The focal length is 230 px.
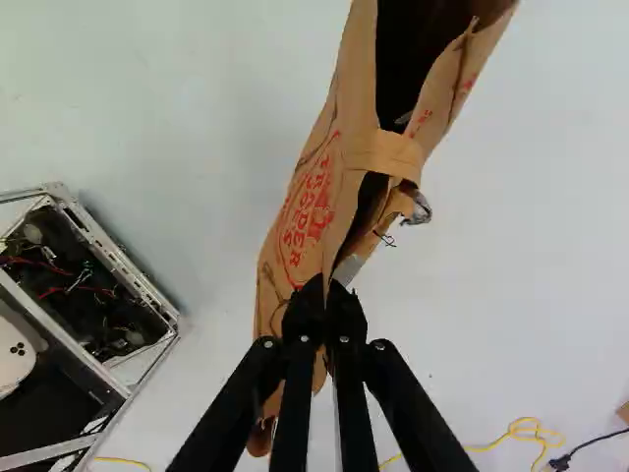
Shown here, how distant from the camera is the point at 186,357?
0.906 m

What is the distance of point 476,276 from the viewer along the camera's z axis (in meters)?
0.764

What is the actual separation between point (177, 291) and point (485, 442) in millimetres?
1527

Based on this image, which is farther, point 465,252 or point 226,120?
point 465,252

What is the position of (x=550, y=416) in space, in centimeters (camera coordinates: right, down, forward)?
(104.7, 78.4, 103.0)

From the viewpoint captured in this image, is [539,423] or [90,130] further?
[539,423]

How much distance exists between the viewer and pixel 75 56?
0.551 meters

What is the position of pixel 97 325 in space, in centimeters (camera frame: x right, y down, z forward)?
(-63.8, 22.7, 65.4)

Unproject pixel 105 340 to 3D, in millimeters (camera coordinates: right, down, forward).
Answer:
(-624, 273, 663)

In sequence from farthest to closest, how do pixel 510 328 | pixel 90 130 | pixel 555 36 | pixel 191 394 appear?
pixel 191 394 > pixel 510 328 > pixel 90 130 > pixel 555 36

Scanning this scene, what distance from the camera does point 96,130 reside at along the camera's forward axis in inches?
24.21

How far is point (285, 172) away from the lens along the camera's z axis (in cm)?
64.8

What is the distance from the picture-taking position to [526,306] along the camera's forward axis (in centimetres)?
80.5

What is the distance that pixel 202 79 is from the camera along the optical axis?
569mm

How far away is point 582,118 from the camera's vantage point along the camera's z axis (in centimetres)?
58.3

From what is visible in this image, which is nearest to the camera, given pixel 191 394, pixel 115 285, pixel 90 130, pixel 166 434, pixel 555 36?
pixel 555 36

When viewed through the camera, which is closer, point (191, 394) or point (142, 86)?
point (142, 86)

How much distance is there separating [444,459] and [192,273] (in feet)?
2.762

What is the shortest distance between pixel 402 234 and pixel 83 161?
93.9 centimetres

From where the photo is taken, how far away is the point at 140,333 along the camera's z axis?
27.20 inches

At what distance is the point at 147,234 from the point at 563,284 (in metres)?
1.362

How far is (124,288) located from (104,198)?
273 millimetres

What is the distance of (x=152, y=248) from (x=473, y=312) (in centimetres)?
109.0
